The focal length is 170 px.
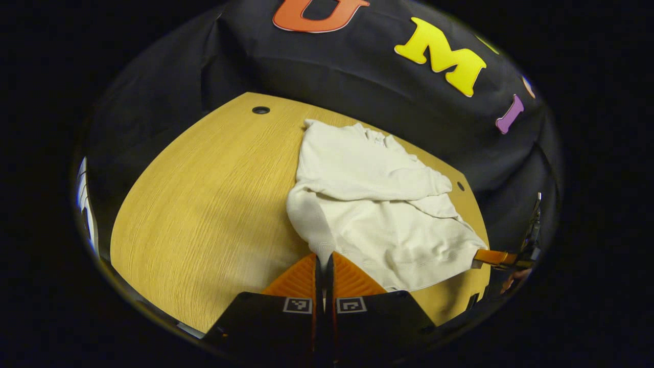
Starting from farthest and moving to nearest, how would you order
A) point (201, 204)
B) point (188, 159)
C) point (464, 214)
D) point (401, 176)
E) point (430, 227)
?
1. point (464, 214)
2. point (401, 176)
3. point (430, 227)
4. point (188, 159)
5. point (201, 204)

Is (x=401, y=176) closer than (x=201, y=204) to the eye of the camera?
No

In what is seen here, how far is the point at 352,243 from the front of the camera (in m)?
0.221

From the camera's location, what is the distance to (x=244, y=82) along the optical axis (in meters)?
0.441

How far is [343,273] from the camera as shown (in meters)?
0.104

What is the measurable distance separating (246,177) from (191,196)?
0.100 metres

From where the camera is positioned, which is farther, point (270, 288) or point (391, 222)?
point (391, 222)

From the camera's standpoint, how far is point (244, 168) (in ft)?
0.832

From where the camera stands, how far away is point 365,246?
223 mm

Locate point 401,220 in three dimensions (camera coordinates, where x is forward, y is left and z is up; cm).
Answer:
(27.3, -14.1, -6.8)

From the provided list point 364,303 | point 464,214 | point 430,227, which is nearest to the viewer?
point 364,303

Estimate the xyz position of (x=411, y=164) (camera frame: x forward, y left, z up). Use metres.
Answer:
(0.388, -0.230, 0.071)

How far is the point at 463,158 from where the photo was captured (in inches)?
22.46

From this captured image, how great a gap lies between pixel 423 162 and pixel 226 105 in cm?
70.2

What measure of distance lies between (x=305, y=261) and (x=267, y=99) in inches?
21.45

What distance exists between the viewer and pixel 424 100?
1.357 feet

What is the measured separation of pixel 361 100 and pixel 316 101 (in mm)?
162

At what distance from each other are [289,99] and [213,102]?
35.3cm

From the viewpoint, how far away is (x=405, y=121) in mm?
512

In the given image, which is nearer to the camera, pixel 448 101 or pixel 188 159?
pixel 188 159

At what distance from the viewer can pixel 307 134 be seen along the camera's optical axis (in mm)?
332

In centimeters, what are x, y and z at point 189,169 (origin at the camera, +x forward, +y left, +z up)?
(21.9, 24.8, 3.8)

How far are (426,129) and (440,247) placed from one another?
1.651 feet
